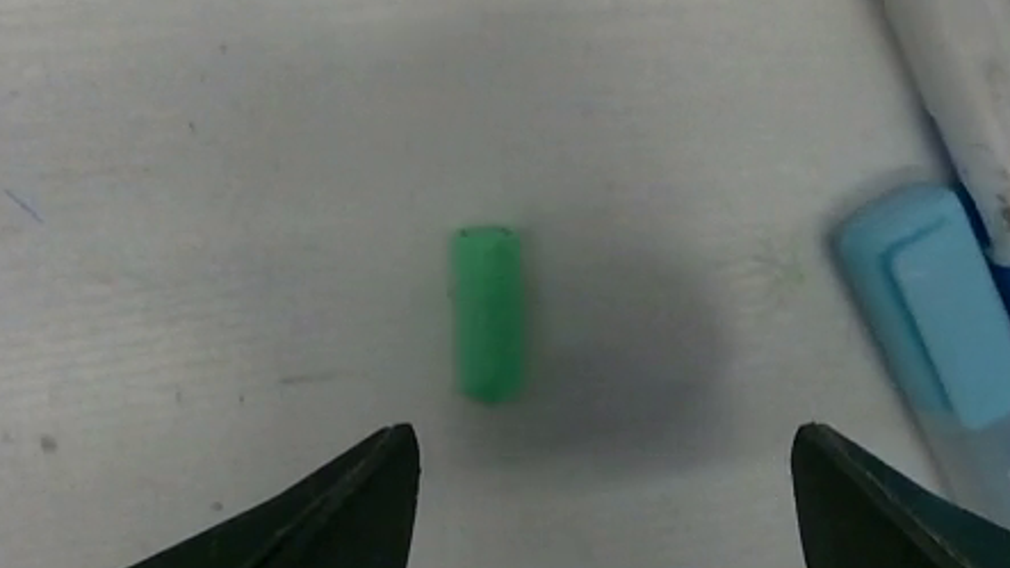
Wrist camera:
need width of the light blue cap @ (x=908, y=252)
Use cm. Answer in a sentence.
The width across the light blue cap @ (x=908, y=252) works out to 2 centimetres.
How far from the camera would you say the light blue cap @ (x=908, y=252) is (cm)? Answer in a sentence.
Looking through the camera, the light blue cap @ (x=908, y=252) is about 16 centimetres away.
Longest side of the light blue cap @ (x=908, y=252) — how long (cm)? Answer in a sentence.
The length of the light blue cap @ (x=908, y=252) is about 5 centimetres.
